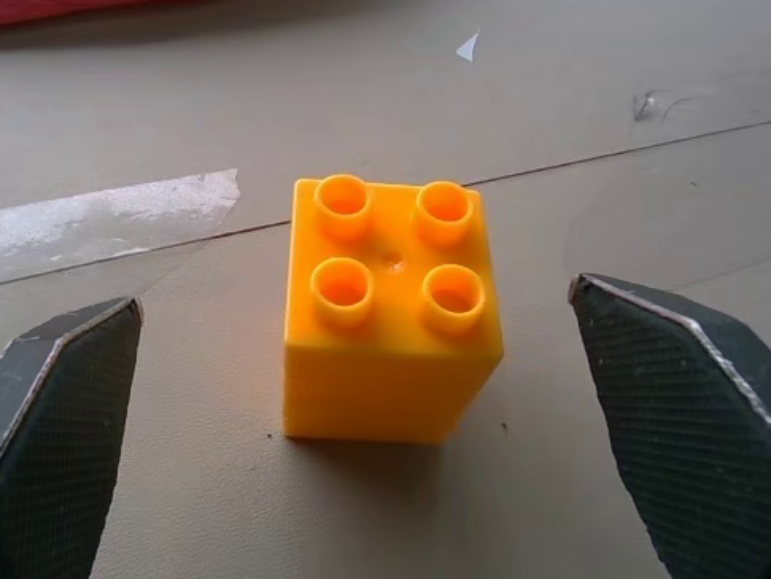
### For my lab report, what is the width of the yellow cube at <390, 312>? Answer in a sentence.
Measured across, the yellow cube at <390, 312> comes to 3.2 cm.

